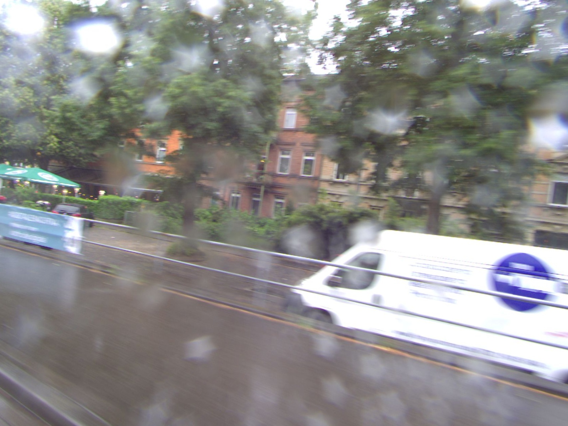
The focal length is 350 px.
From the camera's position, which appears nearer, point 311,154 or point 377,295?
point 377,295

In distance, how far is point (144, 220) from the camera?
976 inches

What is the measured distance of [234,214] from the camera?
90.1 feet

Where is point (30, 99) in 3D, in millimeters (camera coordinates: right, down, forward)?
(-20487, -8837, 27877)

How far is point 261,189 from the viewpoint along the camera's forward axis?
29495 millimetres

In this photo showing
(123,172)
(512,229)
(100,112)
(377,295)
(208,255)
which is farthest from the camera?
(123,172)

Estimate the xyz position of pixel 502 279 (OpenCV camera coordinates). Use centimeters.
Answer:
(347, 103, 566)

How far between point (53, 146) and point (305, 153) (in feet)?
68.2

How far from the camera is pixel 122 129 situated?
12960 mm

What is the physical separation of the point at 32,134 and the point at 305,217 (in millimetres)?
23952

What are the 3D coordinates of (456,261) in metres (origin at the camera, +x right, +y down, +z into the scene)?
(2.90, 0.79, 5.96)

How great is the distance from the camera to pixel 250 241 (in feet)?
73.4

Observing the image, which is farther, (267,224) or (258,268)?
(267,224)

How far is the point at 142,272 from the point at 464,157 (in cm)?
1001

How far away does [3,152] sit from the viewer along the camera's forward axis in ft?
91.4

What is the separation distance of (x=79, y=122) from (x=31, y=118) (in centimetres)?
2251

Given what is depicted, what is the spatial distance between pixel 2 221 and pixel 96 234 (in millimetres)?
13573

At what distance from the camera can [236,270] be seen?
50.2ft

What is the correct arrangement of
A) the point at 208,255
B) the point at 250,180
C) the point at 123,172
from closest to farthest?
the point at 208,255 → the point at 250,180 → the point at 123,172

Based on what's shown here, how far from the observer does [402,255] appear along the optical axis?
248 inches

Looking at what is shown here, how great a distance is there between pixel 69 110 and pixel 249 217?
54.8ft

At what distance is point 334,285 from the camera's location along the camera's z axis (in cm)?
635

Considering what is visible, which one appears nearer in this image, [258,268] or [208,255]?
[258,268]
